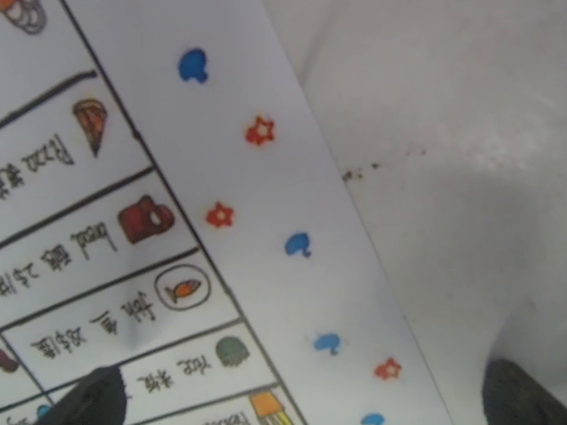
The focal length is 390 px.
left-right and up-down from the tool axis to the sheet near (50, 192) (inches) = left by 2.5 / up by 1.5
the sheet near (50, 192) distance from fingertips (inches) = 3.0
